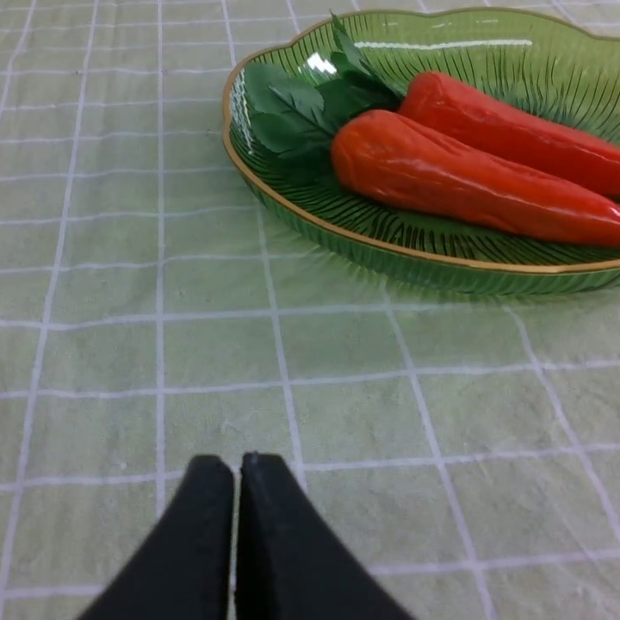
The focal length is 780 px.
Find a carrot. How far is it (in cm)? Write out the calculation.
Location: (401, 164)
Opposite edges: (334, 136), (612, 247)
Apparent size = √((612 − 334)² + (247 − 136)²) = 299 px
Actual size ≈ 13.1 cm
Distance = focal length × actual size ÷ apparent size = 780 × 13.1 ÷ 299 = 34.2 cm
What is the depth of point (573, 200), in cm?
33.5
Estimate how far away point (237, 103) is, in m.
0.384
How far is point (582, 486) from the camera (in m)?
0.256
